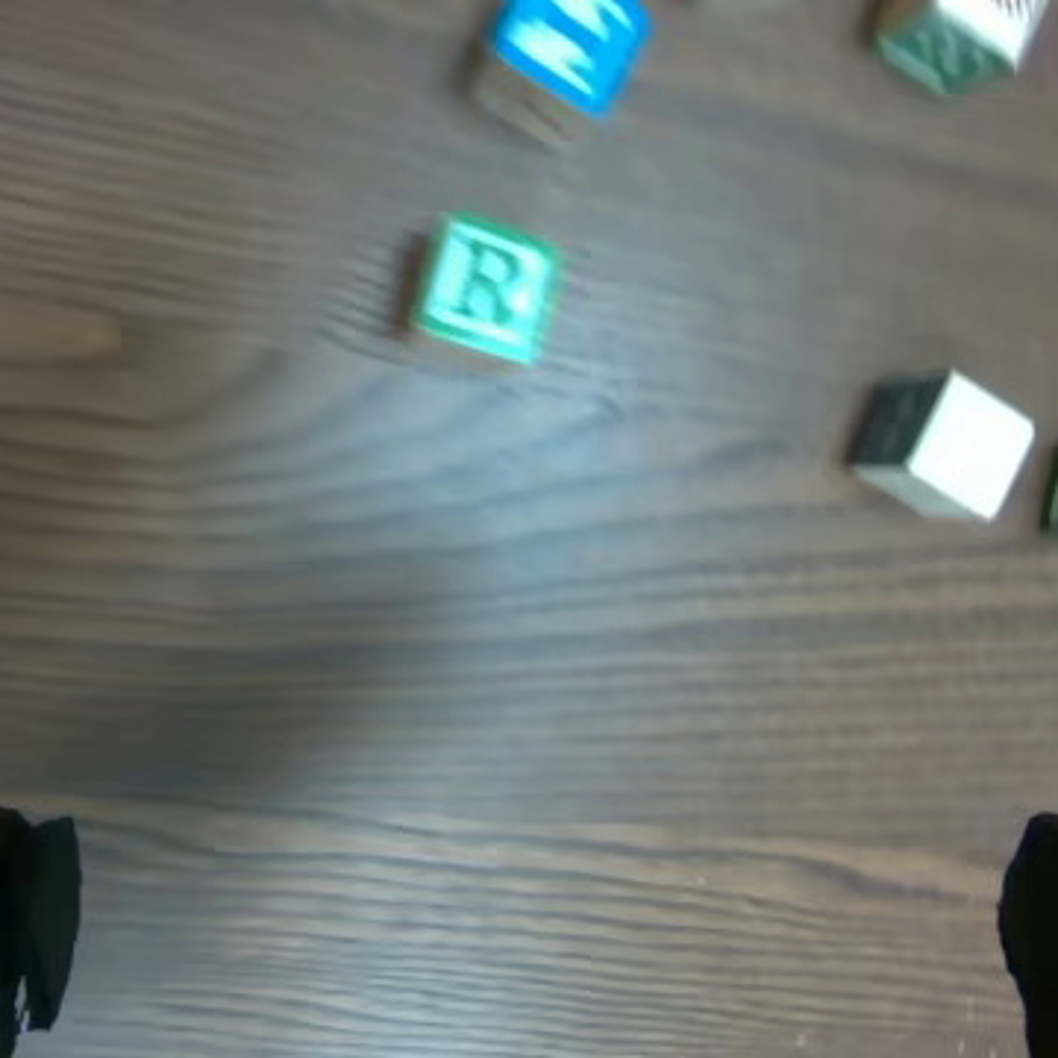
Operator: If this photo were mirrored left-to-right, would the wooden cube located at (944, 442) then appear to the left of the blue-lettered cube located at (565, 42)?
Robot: yes
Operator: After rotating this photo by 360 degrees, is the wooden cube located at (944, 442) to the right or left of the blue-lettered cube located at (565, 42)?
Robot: right
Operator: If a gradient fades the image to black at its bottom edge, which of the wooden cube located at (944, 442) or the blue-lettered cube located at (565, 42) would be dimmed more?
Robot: the wooden cube
